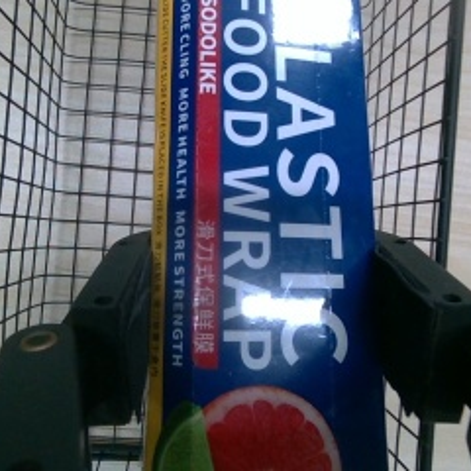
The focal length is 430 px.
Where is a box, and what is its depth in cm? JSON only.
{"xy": [265, 377], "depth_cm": 8.0}
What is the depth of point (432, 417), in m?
0.076
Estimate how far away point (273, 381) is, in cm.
8.0
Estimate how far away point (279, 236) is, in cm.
8.6
